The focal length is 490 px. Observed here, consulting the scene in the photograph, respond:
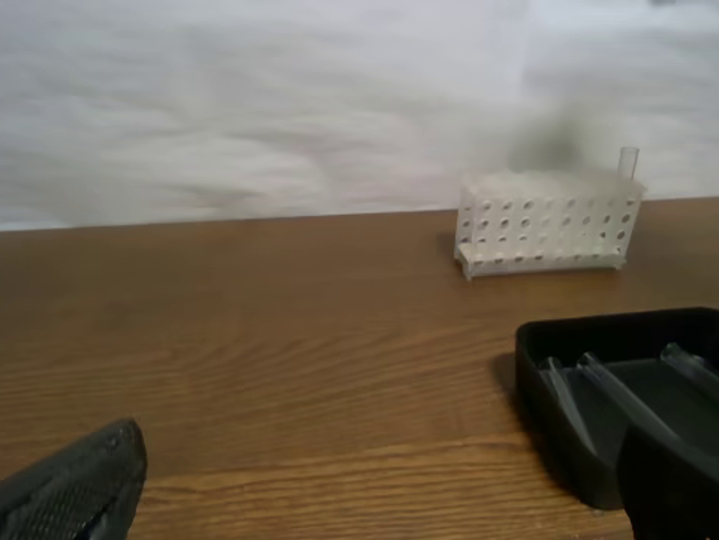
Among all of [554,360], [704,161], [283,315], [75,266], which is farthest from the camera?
[704,161]

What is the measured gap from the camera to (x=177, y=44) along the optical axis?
0.523m

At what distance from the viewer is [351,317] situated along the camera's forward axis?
43.8 centimetres

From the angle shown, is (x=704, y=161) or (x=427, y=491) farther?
(x=704, y=161)

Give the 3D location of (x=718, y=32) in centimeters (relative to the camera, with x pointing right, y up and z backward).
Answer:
(44.5, 29.5, -57.8)

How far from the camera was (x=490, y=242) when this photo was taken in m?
0.475

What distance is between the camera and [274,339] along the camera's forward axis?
16.24 inches

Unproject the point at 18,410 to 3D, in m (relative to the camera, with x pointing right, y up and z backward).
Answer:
(-0.238, -0.098, -0.346)

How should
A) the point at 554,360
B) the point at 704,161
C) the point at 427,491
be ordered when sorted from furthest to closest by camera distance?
the point at 704,161, the point at 554,360, the point at 427,491

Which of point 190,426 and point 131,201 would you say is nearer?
point 190,426

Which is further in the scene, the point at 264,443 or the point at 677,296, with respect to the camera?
the point at 677,296

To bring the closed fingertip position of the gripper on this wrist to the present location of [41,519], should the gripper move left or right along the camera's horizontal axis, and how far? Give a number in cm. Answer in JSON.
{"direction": "left", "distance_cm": 5.1}

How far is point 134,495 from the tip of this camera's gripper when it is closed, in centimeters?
4.9

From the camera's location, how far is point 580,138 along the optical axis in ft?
2.069

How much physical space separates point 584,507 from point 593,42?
529mm

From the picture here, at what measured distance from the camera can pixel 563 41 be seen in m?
0.564

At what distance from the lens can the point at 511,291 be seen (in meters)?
0.474

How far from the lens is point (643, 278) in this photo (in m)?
0.497

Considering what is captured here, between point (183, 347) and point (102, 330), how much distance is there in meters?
0.081

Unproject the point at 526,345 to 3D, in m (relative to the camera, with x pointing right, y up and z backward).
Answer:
(0.118, -0.053, -0.336)

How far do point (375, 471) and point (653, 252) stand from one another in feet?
1.441

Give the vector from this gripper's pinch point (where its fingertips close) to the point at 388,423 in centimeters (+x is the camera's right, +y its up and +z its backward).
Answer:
(1.6, -6.8, -23.2)

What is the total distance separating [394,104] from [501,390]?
371 millimetres

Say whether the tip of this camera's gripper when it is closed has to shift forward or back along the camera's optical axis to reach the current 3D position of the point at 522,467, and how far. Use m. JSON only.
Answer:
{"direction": "forward", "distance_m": 0.199}

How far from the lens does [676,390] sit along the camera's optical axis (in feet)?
1.146

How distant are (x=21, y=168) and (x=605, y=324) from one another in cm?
63.4

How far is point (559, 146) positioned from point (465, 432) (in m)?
0.459
